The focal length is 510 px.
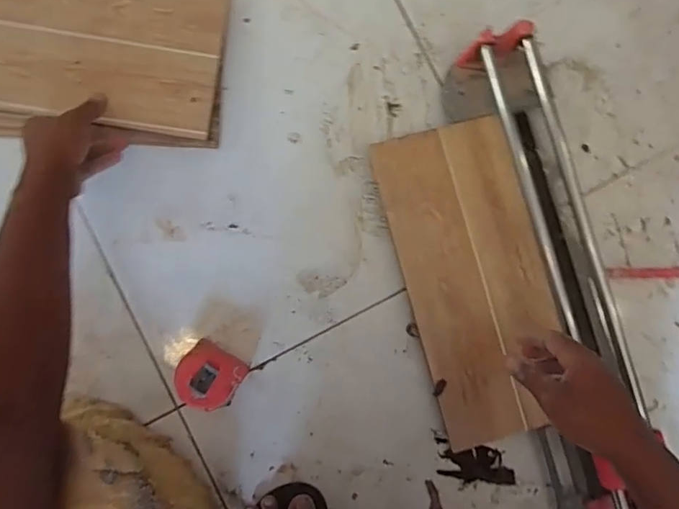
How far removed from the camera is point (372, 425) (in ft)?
2.18

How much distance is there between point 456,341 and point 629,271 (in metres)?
0.26

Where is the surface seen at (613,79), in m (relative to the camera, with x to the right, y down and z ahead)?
(0.385, -0.247, 0.742)

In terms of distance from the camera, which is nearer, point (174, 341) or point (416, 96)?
point (174, 341)

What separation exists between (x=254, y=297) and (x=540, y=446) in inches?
16.36

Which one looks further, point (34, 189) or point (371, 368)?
point (371, 368)

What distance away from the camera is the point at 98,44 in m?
0.59

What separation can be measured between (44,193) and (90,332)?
209 millimetres

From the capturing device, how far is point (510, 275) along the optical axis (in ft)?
2.22

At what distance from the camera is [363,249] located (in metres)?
0.67

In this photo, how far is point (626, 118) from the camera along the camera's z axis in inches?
29.24

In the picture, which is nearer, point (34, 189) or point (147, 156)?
point (34, 189)

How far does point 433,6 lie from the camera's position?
703 millimetres

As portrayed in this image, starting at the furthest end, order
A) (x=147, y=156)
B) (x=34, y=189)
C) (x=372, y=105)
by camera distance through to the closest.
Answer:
(x=372, y=105), (x=147, y=156), (x=34, y=189)

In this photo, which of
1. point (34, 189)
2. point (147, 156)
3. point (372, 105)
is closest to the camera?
point (34, 189)

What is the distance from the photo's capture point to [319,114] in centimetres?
67.8

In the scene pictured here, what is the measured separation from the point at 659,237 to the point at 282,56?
1.887 feet

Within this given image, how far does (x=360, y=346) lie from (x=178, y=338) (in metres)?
0.23

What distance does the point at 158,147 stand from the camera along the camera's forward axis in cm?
63.0

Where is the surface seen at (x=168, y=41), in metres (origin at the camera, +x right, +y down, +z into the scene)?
(-0.211, -0.261, 0.615)

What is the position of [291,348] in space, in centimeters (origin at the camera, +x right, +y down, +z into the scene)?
(-6.1, 11.9, 65.4)

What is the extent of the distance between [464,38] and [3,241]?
1.950 ft

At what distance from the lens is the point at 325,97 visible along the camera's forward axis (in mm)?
680
